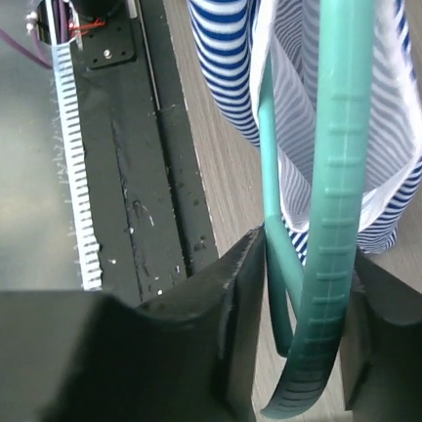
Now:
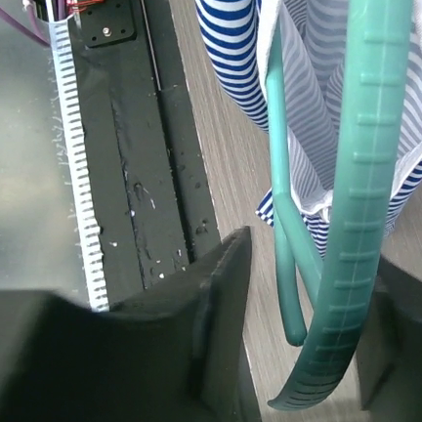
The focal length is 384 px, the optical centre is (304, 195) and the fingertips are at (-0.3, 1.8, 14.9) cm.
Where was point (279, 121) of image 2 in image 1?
[270, 149]
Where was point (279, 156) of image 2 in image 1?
[270, 182]
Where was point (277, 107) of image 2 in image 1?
[268, 136]
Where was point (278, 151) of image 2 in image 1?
[269, 177]
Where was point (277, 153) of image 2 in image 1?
[268, 179]
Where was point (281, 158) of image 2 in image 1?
[272, 184]
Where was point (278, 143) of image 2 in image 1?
[269, 169]
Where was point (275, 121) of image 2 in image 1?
[267, 149]
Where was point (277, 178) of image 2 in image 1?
[268, 201]
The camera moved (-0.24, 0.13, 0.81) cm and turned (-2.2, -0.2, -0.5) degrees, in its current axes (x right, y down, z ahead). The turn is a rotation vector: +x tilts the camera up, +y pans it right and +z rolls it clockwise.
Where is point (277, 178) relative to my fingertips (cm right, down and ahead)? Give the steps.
Match in image 1: (268, 201)
Lens distortion: small
Without the rotation = (268, 201) rotated by (2.2, 0.2, 0.5) degrees = (269, 186)
Shift in x = 269 - 277 = -8 px, too small to triangulate
Estimated depth ≈ 13.2 cm
Right of the camera = (x - centre x) * depth / focal length = (277 - 304) * 13.2 / 384 = -0.9 cm
Down from the camera = (y - centre y) * depth / focal length = (178 - 195) * 13.2 / 384 = -0.6 cm
Offset = (right, down, depth) - fingertips = (-0.9, -0.6, 13.2) - (-0.3, 1.8, 14.9) = (-0.6, -2.4, -1.7) cm
Between the fingers? no
